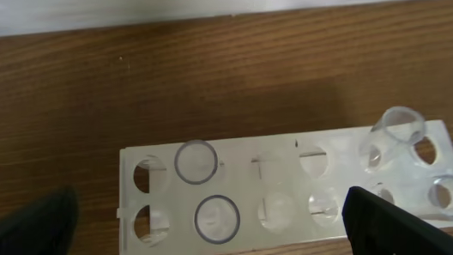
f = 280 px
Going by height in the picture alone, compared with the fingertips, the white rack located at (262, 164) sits higher.
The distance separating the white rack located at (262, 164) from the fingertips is 2.3 inches.
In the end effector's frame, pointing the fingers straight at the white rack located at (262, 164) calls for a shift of 1.0 inches to the right and 0.8 inches down.
